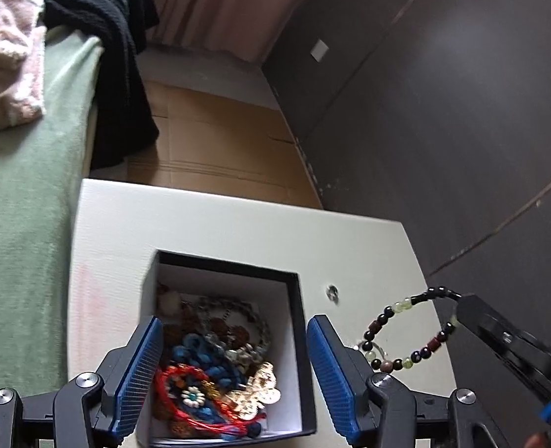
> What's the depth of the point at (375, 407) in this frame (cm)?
around 7.0 cm
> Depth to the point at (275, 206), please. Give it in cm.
around 32.9 cm
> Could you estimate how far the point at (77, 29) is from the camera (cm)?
around 34.5 cm
